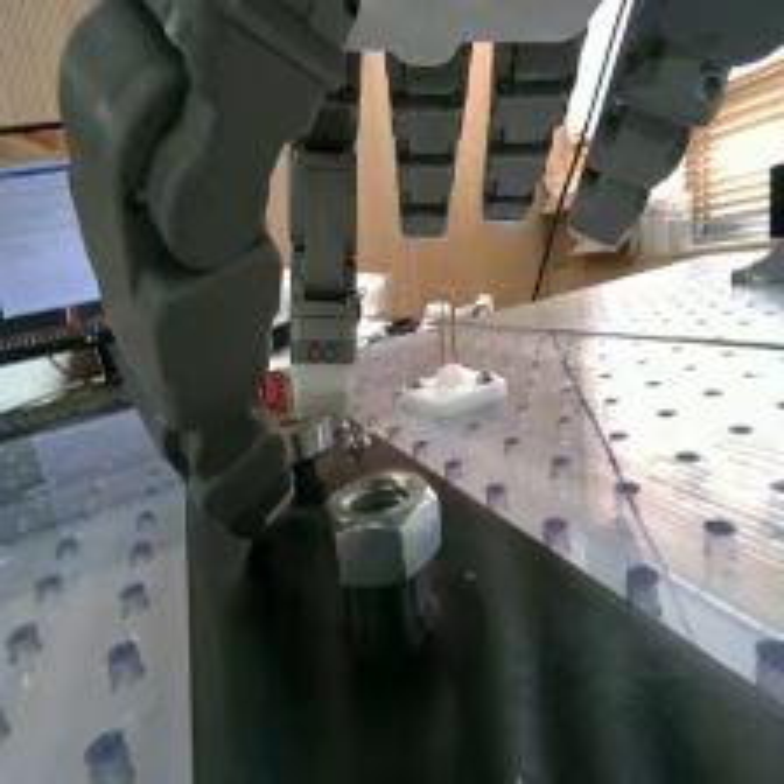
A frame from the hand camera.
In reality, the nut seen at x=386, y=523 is 17 millimeters wide.
